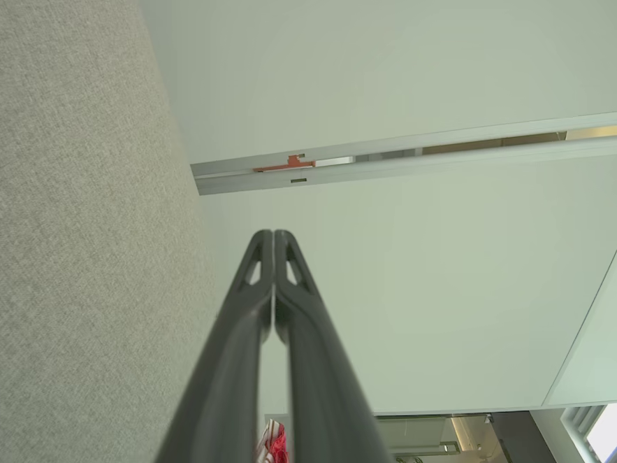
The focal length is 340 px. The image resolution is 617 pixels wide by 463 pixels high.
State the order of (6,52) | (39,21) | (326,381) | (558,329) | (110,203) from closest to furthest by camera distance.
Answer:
(326,381)
(6,52)
(39,21)
(110,203)
(558,329)

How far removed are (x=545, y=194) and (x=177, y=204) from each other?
0.78m

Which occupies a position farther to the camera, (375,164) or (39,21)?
(375,164)

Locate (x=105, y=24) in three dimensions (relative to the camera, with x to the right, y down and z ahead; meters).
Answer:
(-0.158, -0.162, 0.240)

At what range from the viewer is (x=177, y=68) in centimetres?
61.3

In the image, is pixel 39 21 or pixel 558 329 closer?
pixel 39 21

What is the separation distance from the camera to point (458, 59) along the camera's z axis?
0.64 meters

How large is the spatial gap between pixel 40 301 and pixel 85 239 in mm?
49

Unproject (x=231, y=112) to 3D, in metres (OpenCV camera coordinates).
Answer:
(-0.155, -0.239, 0.666)

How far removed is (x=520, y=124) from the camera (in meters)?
0.71

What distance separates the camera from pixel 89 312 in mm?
197

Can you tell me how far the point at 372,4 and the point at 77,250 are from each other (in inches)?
24.12

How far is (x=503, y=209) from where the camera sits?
804 millimetres

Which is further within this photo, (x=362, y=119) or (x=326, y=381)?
(x=362, y=119)

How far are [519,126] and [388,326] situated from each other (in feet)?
1.89

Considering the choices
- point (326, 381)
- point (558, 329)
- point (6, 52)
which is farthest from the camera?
point (558, 329)

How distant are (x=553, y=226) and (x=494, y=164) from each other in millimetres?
230

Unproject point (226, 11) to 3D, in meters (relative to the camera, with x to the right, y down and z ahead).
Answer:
(-0.143, -0.388, 0.571)

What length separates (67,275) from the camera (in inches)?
7.12

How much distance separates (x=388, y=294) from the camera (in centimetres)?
92.8

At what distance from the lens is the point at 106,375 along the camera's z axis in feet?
0.69

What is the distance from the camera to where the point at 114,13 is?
25.4 centimetres

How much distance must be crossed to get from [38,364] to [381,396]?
117.8cm
